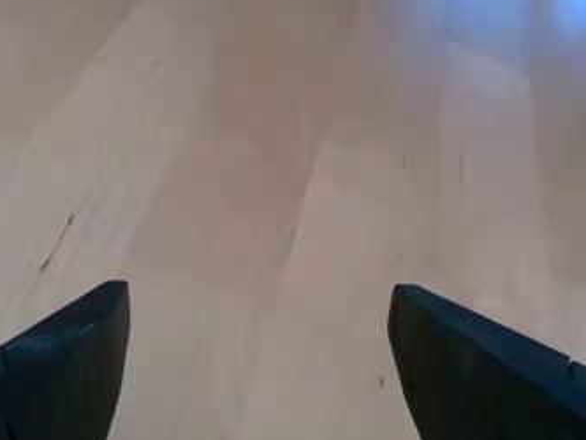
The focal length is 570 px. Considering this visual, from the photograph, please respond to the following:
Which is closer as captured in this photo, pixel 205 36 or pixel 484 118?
pixel 205 36

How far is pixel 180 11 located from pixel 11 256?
14.1 cm

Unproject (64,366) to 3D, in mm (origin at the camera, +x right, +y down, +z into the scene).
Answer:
(-29, 19, 69)

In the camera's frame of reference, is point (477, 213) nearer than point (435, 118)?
Yes

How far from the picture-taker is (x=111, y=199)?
17.4 centimetres

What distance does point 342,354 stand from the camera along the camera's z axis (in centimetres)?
17.2

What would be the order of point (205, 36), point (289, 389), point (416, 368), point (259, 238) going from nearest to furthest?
1. point (416, 368)
2. point (289, 389)
3. point (259, 238)
4. point (205, 36)

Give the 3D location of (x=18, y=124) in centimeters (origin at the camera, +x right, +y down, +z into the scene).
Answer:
(-9.1, -3.2, 17.7)

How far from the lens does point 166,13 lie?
239mm

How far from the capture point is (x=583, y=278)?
23.0 cm

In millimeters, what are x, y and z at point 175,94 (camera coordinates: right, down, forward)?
(-45, -48, 212)

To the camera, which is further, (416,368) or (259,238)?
(259,238)

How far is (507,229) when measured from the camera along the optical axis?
0.231 meters

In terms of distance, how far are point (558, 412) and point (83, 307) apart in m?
0.065

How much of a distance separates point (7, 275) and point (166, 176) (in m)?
0.062

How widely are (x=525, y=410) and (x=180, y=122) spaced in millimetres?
160

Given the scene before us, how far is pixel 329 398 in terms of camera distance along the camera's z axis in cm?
16.3

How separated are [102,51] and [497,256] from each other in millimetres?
166

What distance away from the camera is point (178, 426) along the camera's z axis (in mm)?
142

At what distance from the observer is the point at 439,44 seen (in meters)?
0.298

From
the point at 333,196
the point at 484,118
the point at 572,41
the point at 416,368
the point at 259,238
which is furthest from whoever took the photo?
the point at 572,41

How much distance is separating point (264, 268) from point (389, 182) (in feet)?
0.228

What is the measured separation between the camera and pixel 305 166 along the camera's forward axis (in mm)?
213
